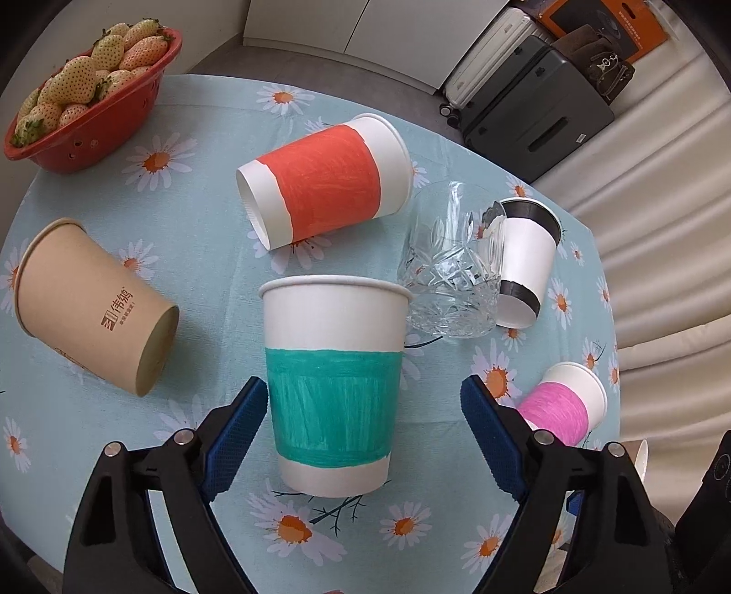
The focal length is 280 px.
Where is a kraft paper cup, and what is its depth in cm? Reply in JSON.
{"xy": [333, 332], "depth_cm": 10.3}
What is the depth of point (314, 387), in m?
0.10
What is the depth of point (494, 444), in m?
0.08
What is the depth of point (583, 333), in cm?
29.3
